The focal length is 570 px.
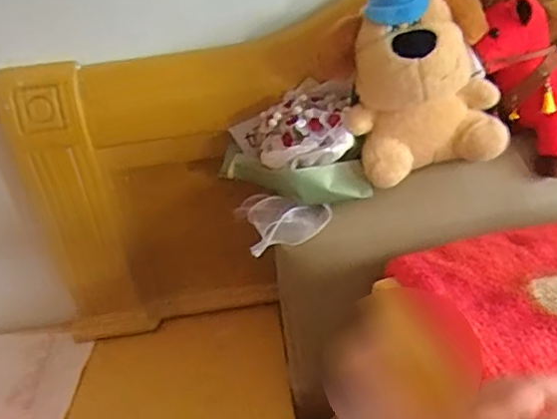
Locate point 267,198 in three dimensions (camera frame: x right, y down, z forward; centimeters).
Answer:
(-1.4, -1.4, 71.6)

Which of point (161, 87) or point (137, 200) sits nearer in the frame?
point (161, 87)

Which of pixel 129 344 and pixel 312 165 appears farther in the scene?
pixel 129 344

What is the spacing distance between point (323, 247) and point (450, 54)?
26.8cm

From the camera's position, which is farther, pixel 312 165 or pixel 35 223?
pixel 35 223

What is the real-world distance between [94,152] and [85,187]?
0.068 metres

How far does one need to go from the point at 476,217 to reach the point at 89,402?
60.2cm

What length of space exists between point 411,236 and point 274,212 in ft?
0.559

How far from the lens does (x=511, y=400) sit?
1.115 feet

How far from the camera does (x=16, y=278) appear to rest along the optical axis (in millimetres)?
963

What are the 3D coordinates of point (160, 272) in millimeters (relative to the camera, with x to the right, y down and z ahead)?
(-193, 103, 937)

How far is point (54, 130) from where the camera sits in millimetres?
710

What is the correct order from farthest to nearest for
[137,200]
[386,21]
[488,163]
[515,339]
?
1. [137,200]
2. [488,163]
3. [386,21]
4. [515,339]

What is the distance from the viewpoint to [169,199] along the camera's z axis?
82.6cm

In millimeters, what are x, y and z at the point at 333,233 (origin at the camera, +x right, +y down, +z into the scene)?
(67, 30, 700)

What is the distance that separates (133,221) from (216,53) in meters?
0.299

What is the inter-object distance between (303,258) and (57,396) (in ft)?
1.381

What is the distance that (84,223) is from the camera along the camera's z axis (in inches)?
34.10

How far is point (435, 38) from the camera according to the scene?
1.970 ft

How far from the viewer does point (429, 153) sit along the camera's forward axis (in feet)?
2.270

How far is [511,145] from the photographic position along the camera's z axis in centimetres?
68.5

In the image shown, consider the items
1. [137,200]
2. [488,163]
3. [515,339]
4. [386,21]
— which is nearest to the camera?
[515,339]

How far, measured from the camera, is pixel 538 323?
1.589 feet
